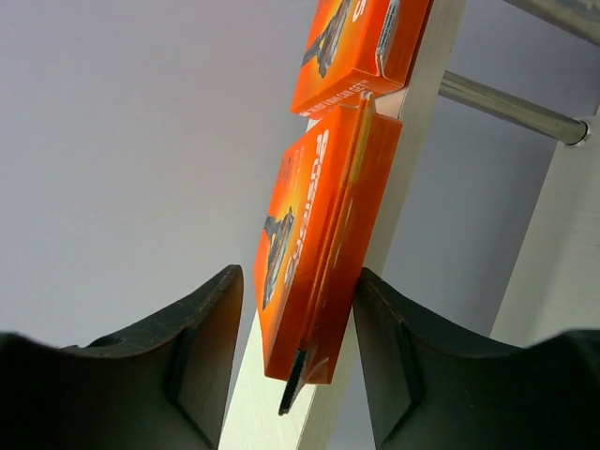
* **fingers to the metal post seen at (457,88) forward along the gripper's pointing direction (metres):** 0.238
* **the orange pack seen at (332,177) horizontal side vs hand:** right
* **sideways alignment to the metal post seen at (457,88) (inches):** right by 6.0
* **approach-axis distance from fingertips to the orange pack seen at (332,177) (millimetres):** 7
